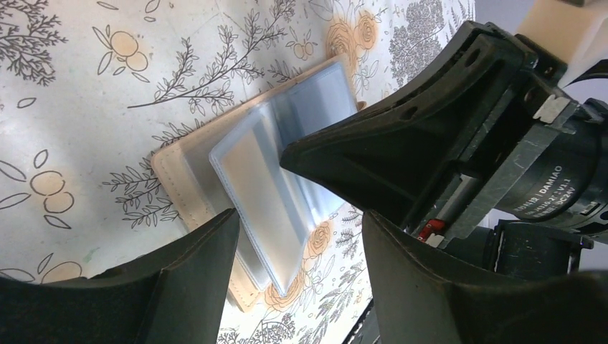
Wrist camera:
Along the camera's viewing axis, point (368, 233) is 13.7 centimeters out.
